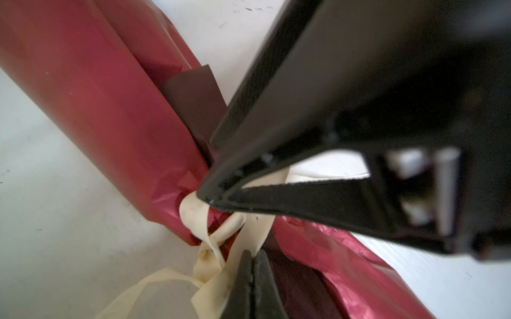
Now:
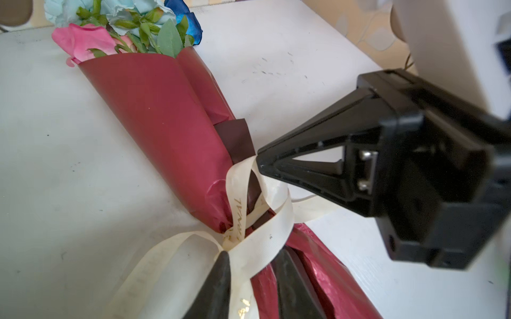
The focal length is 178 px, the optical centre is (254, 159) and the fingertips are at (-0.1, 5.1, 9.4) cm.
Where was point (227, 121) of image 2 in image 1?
[180, 74]
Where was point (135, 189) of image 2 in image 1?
[81, 194]
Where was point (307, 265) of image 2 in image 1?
[332, 291]
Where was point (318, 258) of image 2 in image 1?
[349, 275]
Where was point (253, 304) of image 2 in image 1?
out of view
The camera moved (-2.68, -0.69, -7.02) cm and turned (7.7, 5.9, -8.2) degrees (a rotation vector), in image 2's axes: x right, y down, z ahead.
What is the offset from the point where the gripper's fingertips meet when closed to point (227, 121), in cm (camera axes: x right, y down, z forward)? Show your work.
In image 1: (180, 74)
Lens distortion: small
Corrected for the turn = (180, 74) rotated by (-7.7, -5.9, 8.2) degrees = (174, 88)
Shift in x = 174 - 227 = -53 px
Pixels from centre = 174 - 254 = -80 px
Depth = (focal length * move right - pixels from centre * move ahead) / shift = (178 * (-2.68) - (-80) * (-7.02)) / (-53) = (-477.04 - 561.6) / (-53) = -1038.64 / (-53) = 19.6 cm
Right of the camera: about -3.0 cm
Down from the camera: about -3.9 cm
From the fingertips = (right, down, depth) - fingertips = (-3.0, -3.9, 19.6) - (-0.1, 5.1, 9.4) = (-2.9, -9.0, 10.2) cm
Would the fingertips close on that exact spot? no
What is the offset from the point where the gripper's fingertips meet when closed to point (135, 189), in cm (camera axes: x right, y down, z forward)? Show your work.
In image 1: (81, 194)
Lens distortion: small
Corrected for the turn = (81, 194) rotated by (-7.7, -5.9, 8.2) degrees = (29, 195)
Shift in x = 29 - 135 = -106 px
Pixels from centre = 29 - 254 = -225 px
Depth = (focal length * move right - pixels from centre * move ahead) / shift = (178 * (-2.68) - (-225) * (-7.02)) / (-106) = (-477.04 - 1579.5) / (-106) = -2056.54 / (-106) = 19.4 cm
Right of the camera: about -13.0 cm
Down from the camera: about 3.1 cm
From the fingertips = (right, down, depth) - fingertips = (-13.0, 3.1, 19.4) - (-0.1, 5.1, 9.4) = (-12.9, -2.0, 10.0) cm
Would the fingertips close on that exact spot? no
